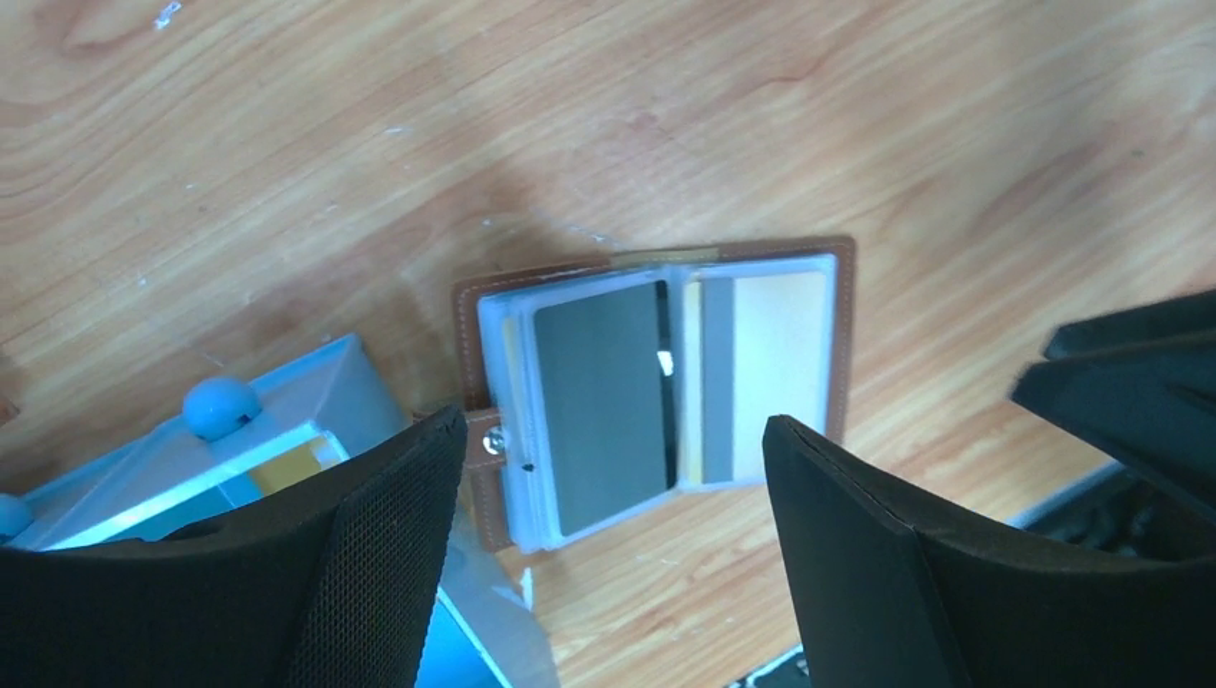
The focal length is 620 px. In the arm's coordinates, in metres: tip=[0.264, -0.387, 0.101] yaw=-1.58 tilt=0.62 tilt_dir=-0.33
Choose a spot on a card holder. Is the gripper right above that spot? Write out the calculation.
Card holder: pixel (640, 354)
Spot straight below the gripper: (579, 355)
Gap right in the picture ≈ 0.023 m
Gap up in the picture ≈ -0.004 m
Picture right, in the arm's axes = (cos(yaw), sin(yaw)) = (cos(-1.58), sin(-1.58)) = (-0.009, -1.000)
Picture up, in the arm's axes = (-sin(yaw), cos(yaw)) = (1.000, -0.009)
Move = gap right × picture right + gap up × picture up = 0.023 × (-0.009, -1.000) + (-0.004) × (1.000, -0.009) = (-0.004, -0.023) m
Goal = tip + move = (0.264, -0.387) + (-0.004, -0.023) = (0.260, -0.410) m
Length of the move = √((-0.004)² + (-0.023)²) = 0.023 m
Lined up (within 0.02 m)? 0.023 ≥ 0.02, so no
